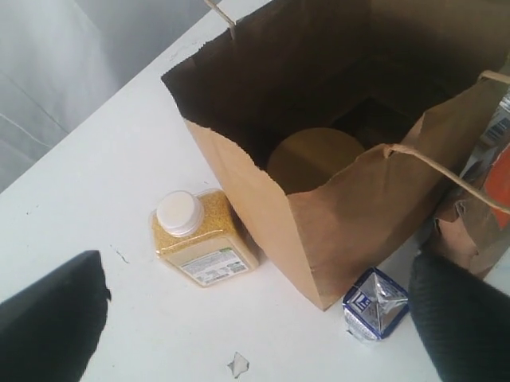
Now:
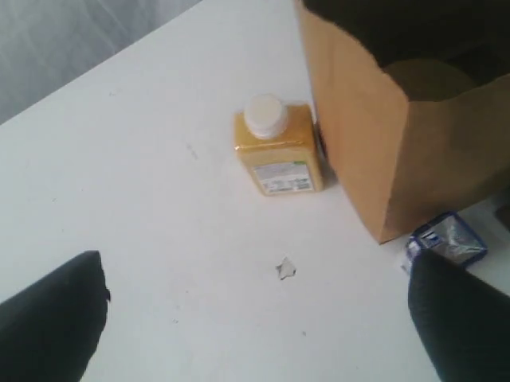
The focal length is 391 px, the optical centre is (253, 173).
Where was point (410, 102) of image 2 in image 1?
[287, 195]
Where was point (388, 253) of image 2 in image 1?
[333, 318]
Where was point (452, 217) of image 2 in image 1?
[374, 274]
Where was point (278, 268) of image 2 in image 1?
[230, 366]
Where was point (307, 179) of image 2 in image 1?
[240, 261]
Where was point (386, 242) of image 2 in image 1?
[328, 308]
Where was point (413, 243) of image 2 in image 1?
[346, 309]
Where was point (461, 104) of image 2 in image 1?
[334, 186]
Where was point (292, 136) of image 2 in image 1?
[211, 226]
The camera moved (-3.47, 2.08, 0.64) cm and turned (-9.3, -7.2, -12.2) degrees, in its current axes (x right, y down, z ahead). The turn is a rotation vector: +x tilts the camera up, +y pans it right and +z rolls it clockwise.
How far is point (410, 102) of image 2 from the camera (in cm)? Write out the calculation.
In image 1: (287, 195)
Lens distortion: small
With the camera's turn undone = (287, 195) rotated by (9.3, 7.2, 12.2) degrees = (338, 144)
Shift in x = 338 − 410 = -72 px
Pixels from centre = 338 − 253 = 85 px
Depth = (focal length × move right − pixels from centre × move ahead) ÷ shift = (391 × (-3.47) − 85 × 0.64) ÷ (-72) = (-1356.77 − 54.4) ÷ (-72) = -1411.17 ÷ (-72) = 19.6 cm
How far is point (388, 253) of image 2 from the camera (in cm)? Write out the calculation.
In image 1: (333, 318)
Lens distortion: small
With the camera's turn undone = (333, 318) rotated by (9.3, 7.2, 12.2) degrees = (355, 271)
Shift in x = 355 − 388 = -33 px
Pixels from centre = 355 − 253 = 102 px
Depth = (focal length × move right − pixels from centre × move ahead) ÷ shift = (391 × (-3.47) − 102 × 0.64) ÷ (-33) = (-1356.77 − 65.28) ÷ (-33) = -1422.05 ÷ (-33) = 43.1 cm
